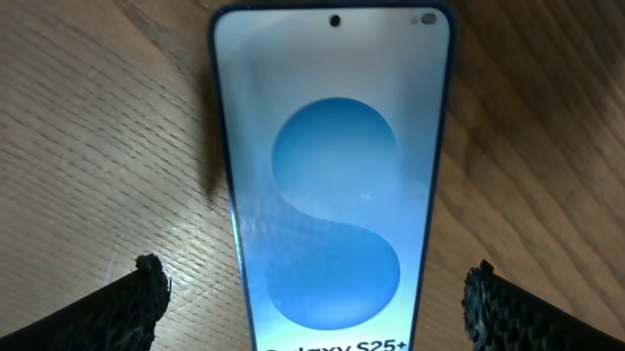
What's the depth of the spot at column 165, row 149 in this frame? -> Depth: 0.111 meters.
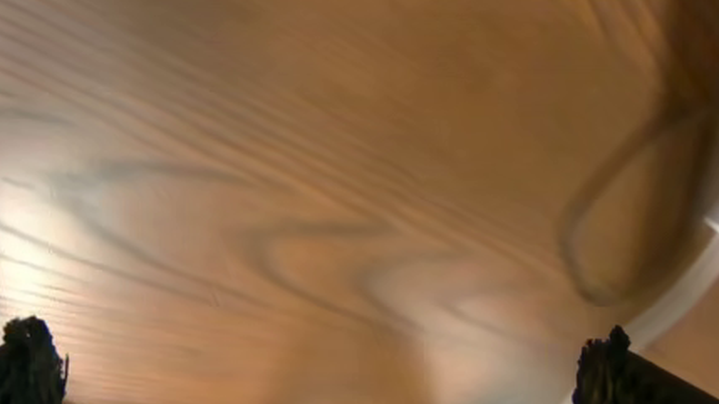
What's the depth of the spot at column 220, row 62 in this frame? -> Depth: 0.265 meters.
